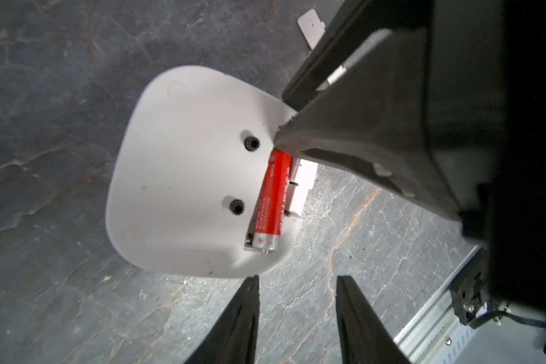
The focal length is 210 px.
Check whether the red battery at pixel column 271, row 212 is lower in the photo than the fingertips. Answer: No
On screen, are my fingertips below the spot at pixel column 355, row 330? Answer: No
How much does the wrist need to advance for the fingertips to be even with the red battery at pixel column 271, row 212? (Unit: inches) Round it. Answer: 1 in
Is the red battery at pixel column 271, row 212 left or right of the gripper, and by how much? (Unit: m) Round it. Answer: Left 0.01 m
